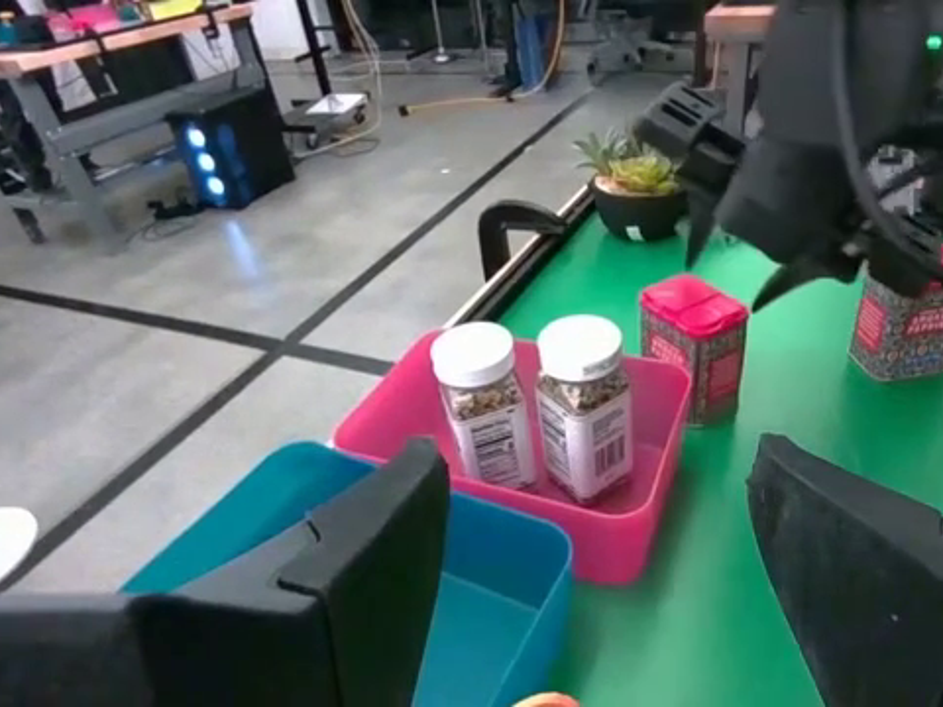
[request] Side offset from my fingertips to the blue tray at (496, 639) in centimeters?
[reply] left: 3.3
[request] State the lateral offset of the pink tray at (399, 413) with respect to the gripper tips. Give it in centimeters.
[reply] left: 10.2
[request] In the wrist cam view, is the blue tray at (496, 639) up or down from where the gripper points, and by how much in centimeters?
[reply] down: 19.7
[request] Distance the end effector must still advance to draw even with the blue tray at (496, 639) in centimeters?
[reply] 16.6
[request] How big is the gap between the gripper tips and the lid at (578, 340) in centimeters?
[reply] 24.9
